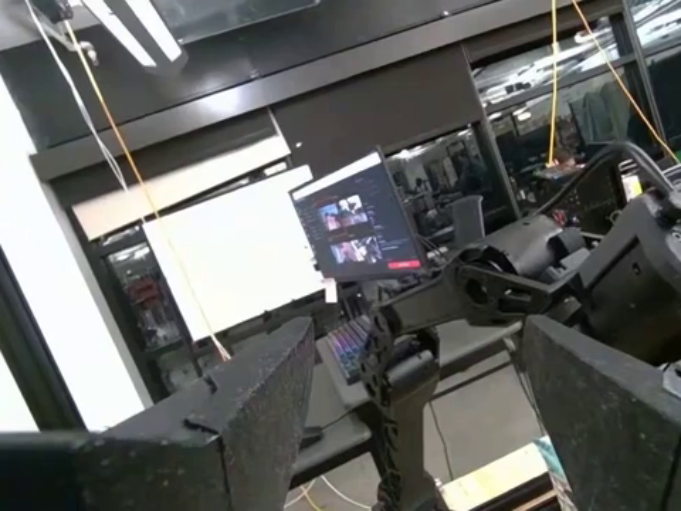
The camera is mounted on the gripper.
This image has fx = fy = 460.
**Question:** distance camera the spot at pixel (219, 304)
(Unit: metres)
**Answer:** Approx. 3.486 metres.

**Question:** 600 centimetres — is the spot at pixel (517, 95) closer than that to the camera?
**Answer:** Yep.

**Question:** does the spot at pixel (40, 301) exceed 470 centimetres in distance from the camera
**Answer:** Nope.

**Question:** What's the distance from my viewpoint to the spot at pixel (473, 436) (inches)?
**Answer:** Approx. 92.5 inches.

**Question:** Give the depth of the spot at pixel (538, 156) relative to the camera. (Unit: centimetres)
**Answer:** Approx. 352.1 centimetres.

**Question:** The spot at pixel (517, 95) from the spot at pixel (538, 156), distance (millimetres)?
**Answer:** Approx. 507 millimetres.

